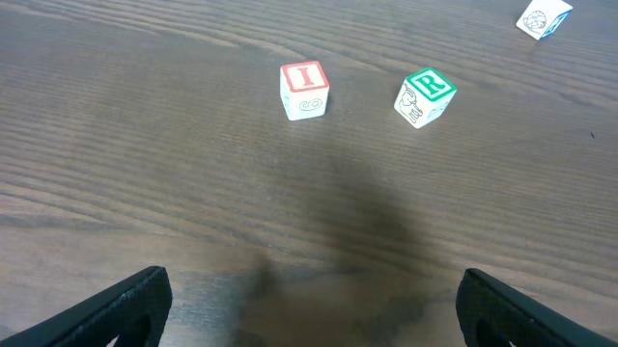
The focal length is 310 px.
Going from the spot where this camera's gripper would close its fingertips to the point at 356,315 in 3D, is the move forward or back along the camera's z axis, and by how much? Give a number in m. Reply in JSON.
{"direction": "forward", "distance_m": 0.080}

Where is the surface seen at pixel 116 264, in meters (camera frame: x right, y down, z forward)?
(-0.112, 0.052, 0.179)

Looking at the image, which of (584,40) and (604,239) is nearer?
(604,239)

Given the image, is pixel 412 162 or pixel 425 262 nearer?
pixel 425 262

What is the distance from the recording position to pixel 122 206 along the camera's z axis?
19.7cm

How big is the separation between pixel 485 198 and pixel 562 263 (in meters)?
0.060

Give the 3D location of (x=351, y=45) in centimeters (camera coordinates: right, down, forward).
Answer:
(3.8, -12.3, 29.9)

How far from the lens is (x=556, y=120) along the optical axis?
10.59 inches

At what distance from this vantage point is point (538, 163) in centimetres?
24.3

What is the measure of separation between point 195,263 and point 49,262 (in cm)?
8.1

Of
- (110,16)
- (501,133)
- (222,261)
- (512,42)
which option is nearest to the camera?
(222,261)

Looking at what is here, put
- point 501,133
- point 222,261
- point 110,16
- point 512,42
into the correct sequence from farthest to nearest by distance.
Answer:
point 512,42 → point 110,16 → point 501,133 → point 222,261

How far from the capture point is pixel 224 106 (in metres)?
0.246

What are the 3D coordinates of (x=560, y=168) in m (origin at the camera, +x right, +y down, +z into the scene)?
(0.195, -0.004, 0.243)

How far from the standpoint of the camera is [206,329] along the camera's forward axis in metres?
0.166

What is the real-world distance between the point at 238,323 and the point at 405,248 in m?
0.109

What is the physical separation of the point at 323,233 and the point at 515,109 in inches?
8.24

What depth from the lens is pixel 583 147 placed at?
0.838ft

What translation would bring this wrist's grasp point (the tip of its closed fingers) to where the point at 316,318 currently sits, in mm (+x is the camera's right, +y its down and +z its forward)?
(3, 47, 78)

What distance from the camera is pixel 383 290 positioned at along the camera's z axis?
0.602 feet

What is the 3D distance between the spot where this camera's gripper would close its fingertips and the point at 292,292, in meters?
0.091

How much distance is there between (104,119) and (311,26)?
0.202 meters

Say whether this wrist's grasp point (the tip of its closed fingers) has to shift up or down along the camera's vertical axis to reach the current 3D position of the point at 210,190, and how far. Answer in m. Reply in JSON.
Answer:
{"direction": "up", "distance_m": 0.023}

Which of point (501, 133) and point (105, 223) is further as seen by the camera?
point (501, 133)

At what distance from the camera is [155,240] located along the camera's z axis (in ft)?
0.616

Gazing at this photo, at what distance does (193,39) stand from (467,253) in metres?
0.285

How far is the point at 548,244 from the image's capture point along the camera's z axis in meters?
0.208
